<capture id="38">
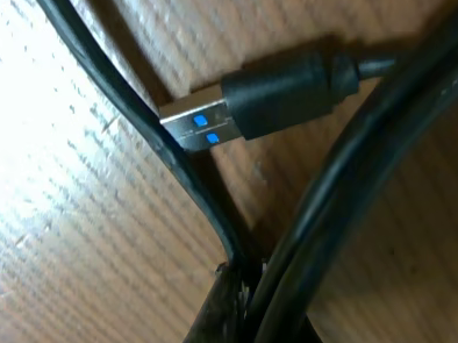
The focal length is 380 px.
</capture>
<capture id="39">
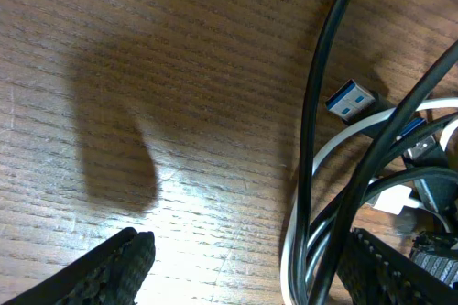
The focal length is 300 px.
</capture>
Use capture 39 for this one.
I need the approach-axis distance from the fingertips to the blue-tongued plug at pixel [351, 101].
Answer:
Roughly 35 mm
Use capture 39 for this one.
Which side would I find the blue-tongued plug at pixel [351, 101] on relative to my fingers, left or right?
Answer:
Right
